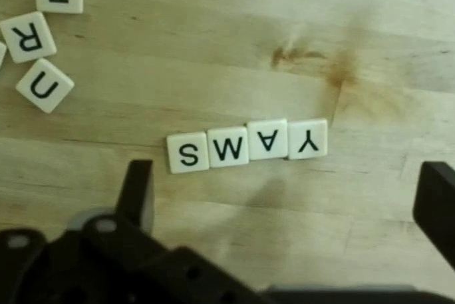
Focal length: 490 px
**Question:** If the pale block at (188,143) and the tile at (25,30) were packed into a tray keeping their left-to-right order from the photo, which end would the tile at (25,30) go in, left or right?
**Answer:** Left

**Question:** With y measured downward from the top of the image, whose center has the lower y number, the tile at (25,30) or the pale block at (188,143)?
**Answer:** The tile

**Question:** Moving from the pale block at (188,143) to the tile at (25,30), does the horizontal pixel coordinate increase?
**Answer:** No

